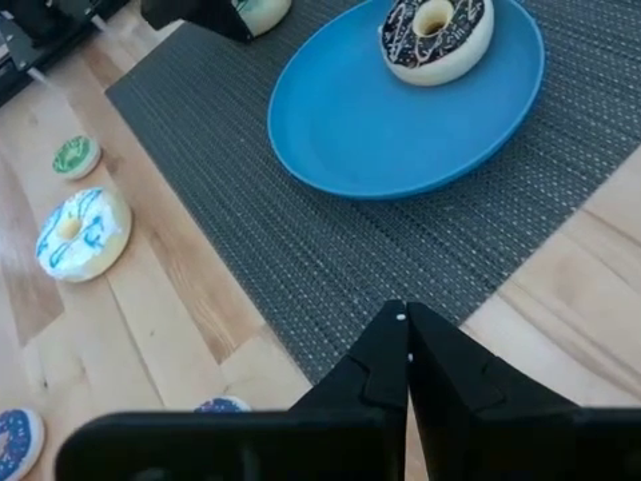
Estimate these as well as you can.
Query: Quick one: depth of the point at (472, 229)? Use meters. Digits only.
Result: 0.264
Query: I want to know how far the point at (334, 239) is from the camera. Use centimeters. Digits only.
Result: 30.2
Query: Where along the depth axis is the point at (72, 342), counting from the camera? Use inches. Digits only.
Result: 14.2
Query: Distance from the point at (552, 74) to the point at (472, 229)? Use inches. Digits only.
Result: 5.3
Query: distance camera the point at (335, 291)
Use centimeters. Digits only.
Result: 28.4
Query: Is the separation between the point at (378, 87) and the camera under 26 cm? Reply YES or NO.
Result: NO
